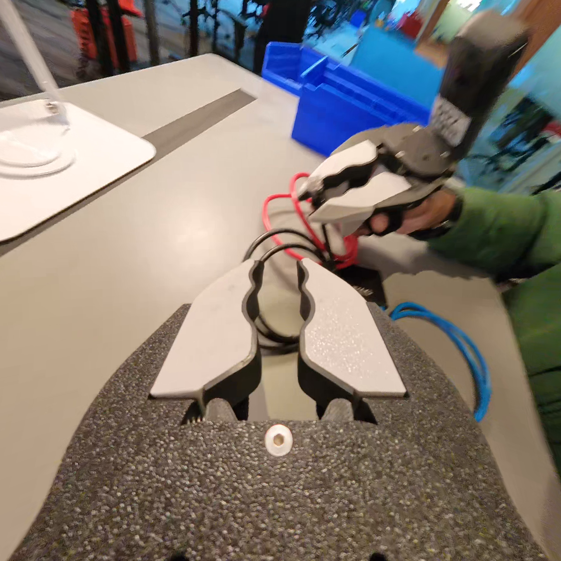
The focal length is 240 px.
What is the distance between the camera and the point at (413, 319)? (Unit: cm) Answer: From where the picture was taken, the point at (413, 319) is about 30.1cm away.
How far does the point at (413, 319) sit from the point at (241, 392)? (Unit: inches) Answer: The 3D distance between the point at (241, 392) and the point at (413, 319) comes to 11.6in.
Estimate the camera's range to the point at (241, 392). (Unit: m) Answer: Relative to the camera, the point at (241, 392) sits at a depth of 0.072m.
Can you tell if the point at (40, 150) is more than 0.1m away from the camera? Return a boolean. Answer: True
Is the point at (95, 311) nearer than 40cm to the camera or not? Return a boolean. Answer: True
